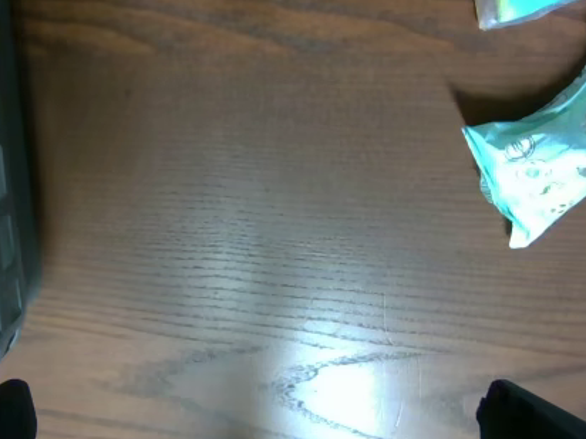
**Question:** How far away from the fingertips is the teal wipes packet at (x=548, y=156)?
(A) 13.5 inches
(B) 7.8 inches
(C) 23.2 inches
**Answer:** B

